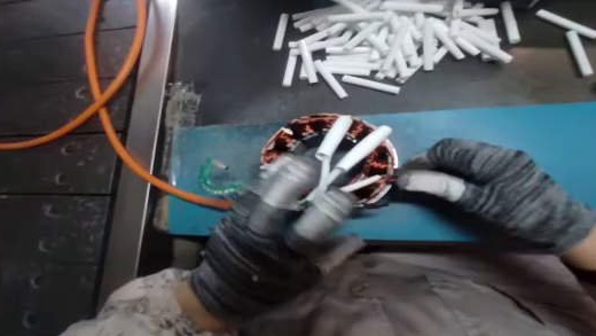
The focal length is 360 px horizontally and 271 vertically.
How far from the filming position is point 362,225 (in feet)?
1.167

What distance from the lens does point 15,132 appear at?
1.537 ft

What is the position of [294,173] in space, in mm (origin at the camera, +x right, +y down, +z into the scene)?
(-3, 3, 222)

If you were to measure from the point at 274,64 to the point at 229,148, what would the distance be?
0.139 m

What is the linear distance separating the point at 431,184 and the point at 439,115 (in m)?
0.123

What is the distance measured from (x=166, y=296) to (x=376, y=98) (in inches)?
11.92

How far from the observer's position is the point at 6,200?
44.2cm

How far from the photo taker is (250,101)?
15.57 inches

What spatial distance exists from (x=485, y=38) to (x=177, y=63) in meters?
0.350

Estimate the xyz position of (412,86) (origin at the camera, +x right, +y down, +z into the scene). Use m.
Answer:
(0.116, -0.112, 0.367)

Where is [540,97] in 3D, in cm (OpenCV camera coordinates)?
(22.9, -9.0, 34.9)

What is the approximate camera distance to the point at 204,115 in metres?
0.402

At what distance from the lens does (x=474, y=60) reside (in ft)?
1.189

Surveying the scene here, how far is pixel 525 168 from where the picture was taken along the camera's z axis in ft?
0.858

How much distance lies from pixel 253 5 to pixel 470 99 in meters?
0.295

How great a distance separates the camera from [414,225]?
0.354 metres

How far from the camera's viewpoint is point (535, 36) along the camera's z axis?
0.360m
